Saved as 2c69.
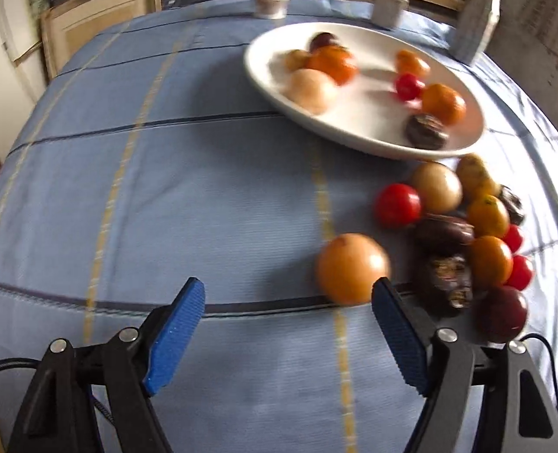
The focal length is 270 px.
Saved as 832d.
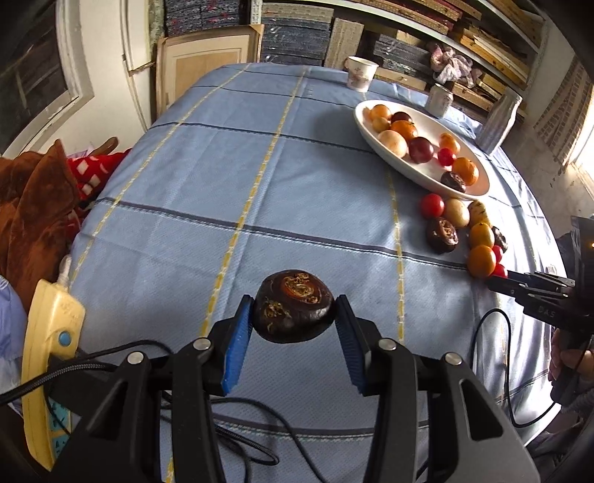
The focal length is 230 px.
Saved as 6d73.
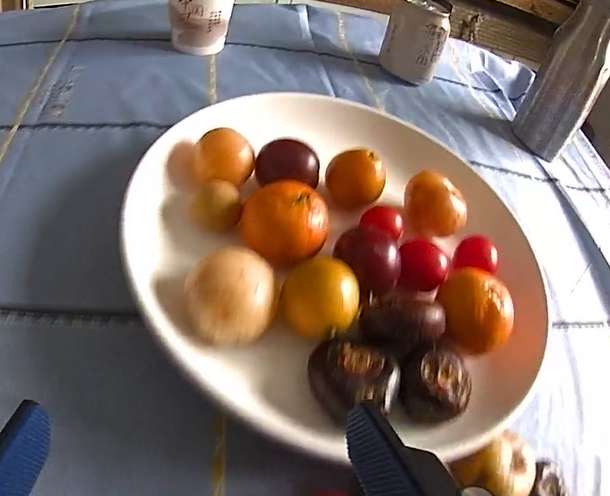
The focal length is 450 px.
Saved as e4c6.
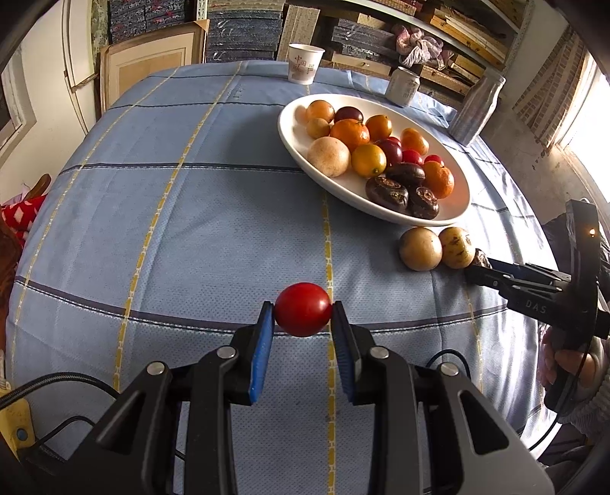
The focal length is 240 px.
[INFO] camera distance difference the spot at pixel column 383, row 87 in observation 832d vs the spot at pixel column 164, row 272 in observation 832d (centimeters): 32
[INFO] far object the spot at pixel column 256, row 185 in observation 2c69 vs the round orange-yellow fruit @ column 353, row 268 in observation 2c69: spot at pixel column 256, row 185 in observation 2c69
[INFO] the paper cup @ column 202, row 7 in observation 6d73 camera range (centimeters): 36
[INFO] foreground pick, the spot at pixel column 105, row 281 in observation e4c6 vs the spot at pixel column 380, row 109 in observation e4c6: spot at pixel column 105, row 281 in observation e4c6
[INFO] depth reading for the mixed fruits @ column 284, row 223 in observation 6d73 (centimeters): 22
